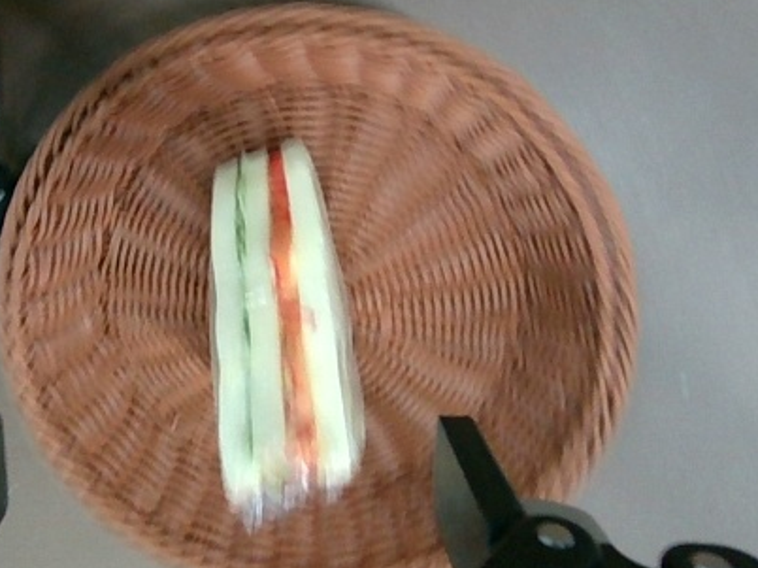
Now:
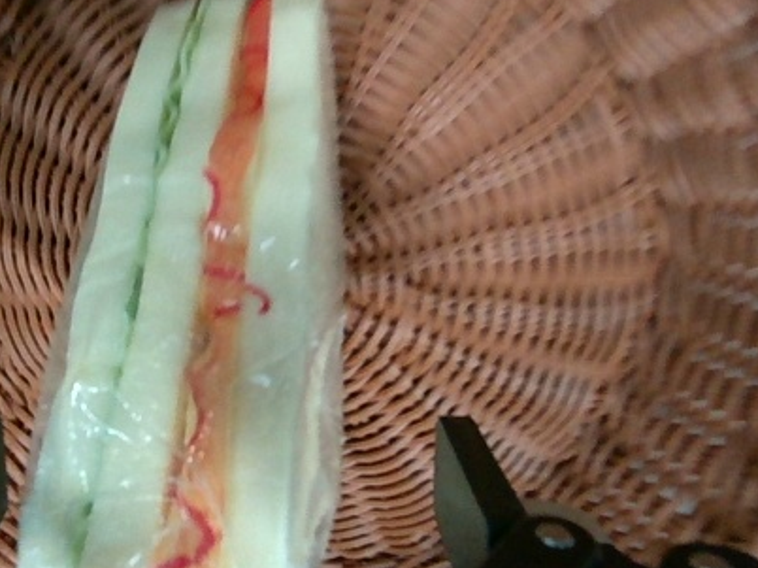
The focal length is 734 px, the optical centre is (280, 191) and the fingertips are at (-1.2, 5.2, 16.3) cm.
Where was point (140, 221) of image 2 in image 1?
[238, 292]
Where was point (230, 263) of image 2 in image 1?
[291, 304]
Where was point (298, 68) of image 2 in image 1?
[305, 197]
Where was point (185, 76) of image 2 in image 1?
[244, 208]
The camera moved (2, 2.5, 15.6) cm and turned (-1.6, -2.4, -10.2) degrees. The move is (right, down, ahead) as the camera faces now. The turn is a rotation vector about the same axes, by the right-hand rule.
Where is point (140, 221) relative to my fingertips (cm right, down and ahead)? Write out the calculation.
Same point in image 1: (238, 292)
Lens distortion: small
With the camera's turn undone = (238, 292) rotated by (1.6, 2.4, 10.2) degrees = (253, 265)
Disparity in x = 253 − 140 = 113 px
Pixels from centre = 253 − 280 = -27 px
Depth = (focal length × move right − pixels from centre × move ahead) ÷ disparity = (734 × 2 − (-27) × 15.6) ÷ 113 = (1468 − (-421.2)) ÷ 113 = 1889.2 ÷ 113 = 16.7 cm
Right of the camera = (x − centre x) × depth ÷ focal length = (140 − 280) × 16.7 ÷ 734 = -3.2 cm
Down from the camera = (y − centre y) × depth ÷ focal length = (221 − 191) × 16.7 ÷ 734 = 0.7 cm
Offset = (right, down, depth) − fingertips = (-3.2, 0.7, 16.7) − (-1.2, 5.2, 16.3) = (-2.0, -4.5, 0.4) cm
Between the fingers? no
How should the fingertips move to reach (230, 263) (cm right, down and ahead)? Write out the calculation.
Same point in image 1: (291, 304)
Lens distortion: small
With the camera's turn undone = (291, 304) rotated by (1.6, 2.4, 10.2) degrees = (303, 286)
Disparity in x = 303 − 230 = 73 px
Pixels from centre = 303 − 280 = 23 px
Depth = (focal length × move right − pixels from centre × move ahead) ÷ disparity = (734 × 2 − 23 × 15.6) ÷ 73 = (1468 − 358.8) ÷ 73 = 1109.2 ÷ 73 = 15.2 cm
Right of the camera = (x − centre x) × depth ÷ focal length = (230 − 280) × 15.2 ÷ 734 = -1.0 cm
Down from the camera = (y − centre y) × depth ÷ focal length = (263 − 191) × 15.2 ÷ 734 = 1.5 cm
Offset = (right, down, depth) − fingertips = (-1.0, 1.5, 15.2) − (-1.2, 5.2, 16.3) = (0.2, -3.7, -1.1) cm
Between the fingers? no
